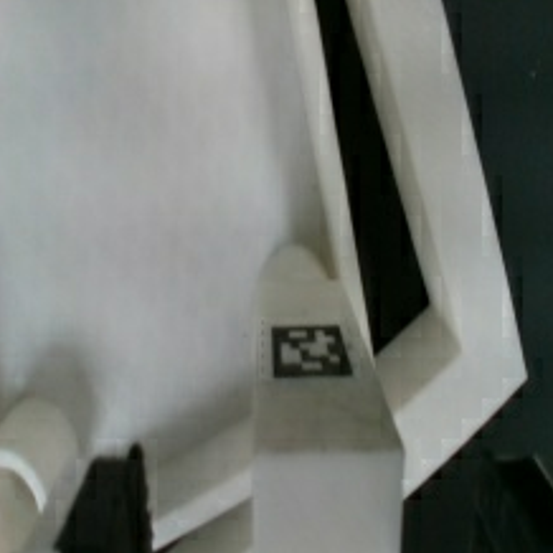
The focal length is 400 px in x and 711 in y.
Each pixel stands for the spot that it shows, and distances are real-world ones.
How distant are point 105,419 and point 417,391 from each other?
0.130 m

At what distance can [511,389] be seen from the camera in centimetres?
15.2

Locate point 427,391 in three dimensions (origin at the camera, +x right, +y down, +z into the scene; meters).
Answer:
(0.057, 0.025, 0.151)

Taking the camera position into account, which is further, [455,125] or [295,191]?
[295,191]

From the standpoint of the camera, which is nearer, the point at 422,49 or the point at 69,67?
the point at 422,49

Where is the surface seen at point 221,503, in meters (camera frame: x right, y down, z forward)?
(-0.022, 0.050, 0.159)

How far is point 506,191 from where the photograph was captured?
167 mm

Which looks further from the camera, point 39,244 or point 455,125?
point 39,244

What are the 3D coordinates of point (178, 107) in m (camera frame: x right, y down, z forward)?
(-0.038, -0.037, 0.155)

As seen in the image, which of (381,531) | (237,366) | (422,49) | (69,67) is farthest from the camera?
(237,366)

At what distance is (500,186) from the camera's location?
16.6cm

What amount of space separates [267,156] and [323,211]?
1.03 inches

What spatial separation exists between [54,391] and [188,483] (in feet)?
0.202

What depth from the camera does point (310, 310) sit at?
126mm

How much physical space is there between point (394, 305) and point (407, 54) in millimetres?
65

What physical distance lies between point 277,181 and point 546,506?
0.365ft

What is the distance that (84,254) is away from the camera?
0.163 meters

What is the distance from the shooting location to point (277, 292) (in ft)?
0.444

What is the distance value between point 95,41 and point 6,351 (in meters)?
0.082

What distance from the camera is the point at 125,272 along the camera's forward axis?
165mm

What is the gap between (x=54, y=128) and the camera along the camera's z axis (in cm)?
15.5

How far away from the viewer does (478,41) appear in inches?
6.16

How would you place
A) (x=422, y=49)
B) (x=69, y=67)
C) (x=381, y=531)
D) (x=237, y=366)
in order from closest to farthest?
(x=381, y=531) < (x=422, y=49) < (x=69, y=67) < (x=237, y=366)
